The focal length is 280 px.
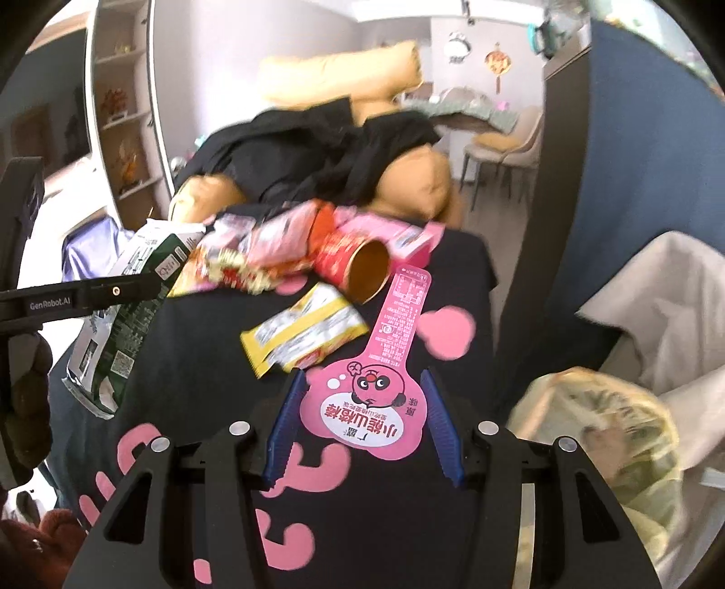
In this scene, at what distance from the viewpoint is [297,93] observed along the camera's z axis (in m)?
0.823

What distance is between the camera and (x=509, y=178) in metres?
2.106

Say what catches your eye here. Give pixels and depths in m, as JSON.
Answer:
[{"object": "yellow-and-white snack packet", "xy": [303, 335], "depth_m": 0.246}, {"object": "pink box", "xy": [399, 236], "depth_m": 0.340}]

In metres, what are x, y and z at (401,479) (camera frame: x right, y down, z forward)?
(0.027, 0.125, 0.172)

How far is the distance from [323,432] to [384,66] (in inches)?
43.52

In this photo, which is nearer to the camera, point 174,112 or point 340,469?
point 340,469

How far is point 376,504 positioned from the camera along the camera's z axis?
0.516 feet

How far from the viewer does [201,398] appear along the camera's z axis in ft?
0.709

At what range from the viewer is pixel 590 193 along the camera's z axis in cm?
26.5

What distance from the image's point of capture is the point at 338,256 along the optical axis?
0.962 ft

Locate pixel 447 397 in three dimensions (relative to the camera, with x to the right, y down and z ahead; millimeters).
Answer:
(30, 33, 93)

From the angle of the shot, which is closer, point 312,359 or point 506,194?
point 312,359

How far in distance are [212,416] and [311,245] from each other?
0.680 ft

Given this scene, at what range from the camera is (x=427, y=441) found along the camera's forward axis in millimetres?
194

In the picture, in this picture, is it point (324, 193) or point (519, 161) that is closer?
point (324, 193)

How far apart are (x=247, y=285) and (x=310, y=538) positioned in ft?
0.934

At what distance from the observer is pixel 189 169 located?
2.024 feet

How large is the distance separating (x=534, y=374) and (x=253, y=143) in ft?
2.668
